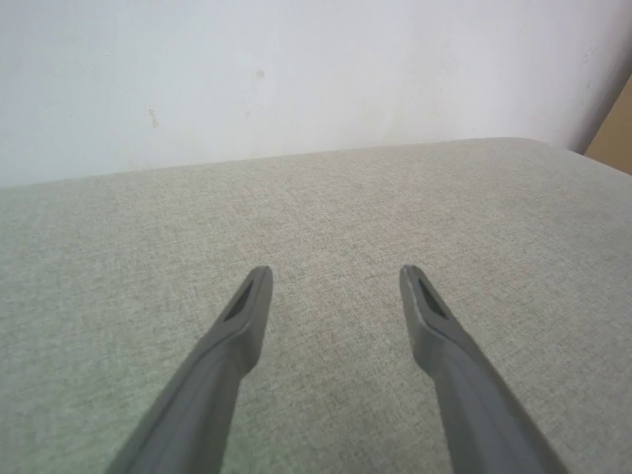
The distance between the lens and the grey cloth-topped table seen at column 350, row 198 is 22.3 cm.
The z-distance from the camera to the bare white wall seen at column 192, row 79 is 38.1 cm.
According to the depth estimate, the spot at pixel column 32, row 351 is 11.4 cm from the camera.
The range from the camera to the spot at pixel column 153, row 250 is 16.4 cm.
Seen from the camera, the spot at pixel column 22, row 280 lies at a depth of 14.3 cm.
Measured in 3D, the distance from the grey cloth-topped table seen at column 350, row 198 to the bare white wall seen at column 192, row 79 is 27.2 cm.
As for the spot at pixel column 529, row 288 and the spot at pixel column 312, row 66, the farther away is the spot at pixel column 312, row 66.
